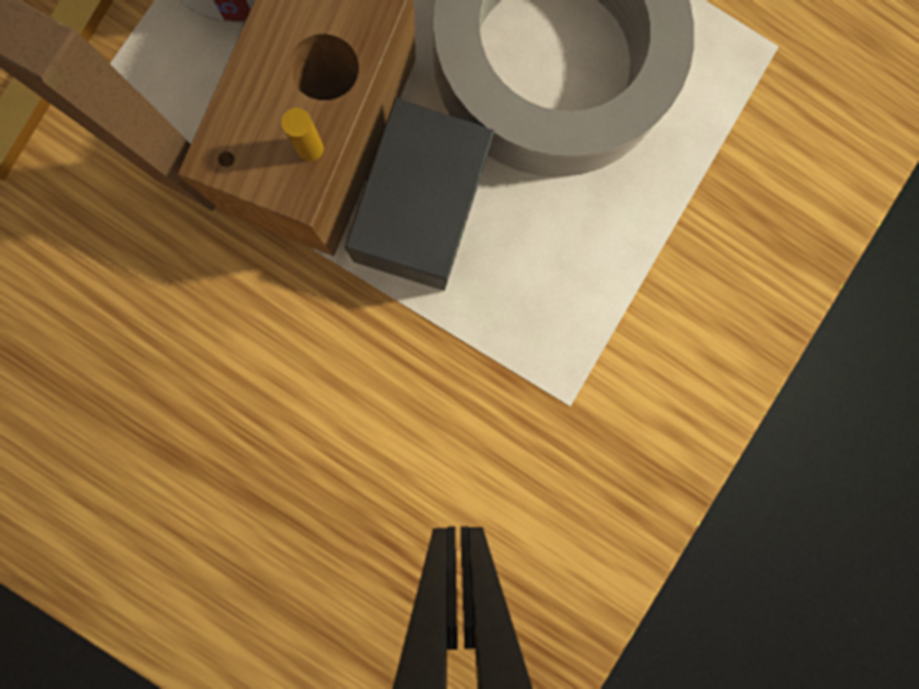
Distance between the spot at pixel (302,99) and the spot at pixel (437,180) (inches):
2.3
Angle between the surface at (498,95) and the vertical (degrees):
90
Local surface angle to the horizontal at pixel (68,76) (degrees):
90
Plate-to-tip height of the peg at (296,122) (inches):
0.8
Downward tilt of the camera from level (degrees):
85
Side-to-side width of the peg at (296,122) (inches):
0.4
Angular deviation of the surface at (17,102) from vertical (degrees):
90
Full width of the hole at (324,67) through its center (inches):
1.0
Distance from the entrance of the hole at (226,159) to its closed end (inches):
0.2
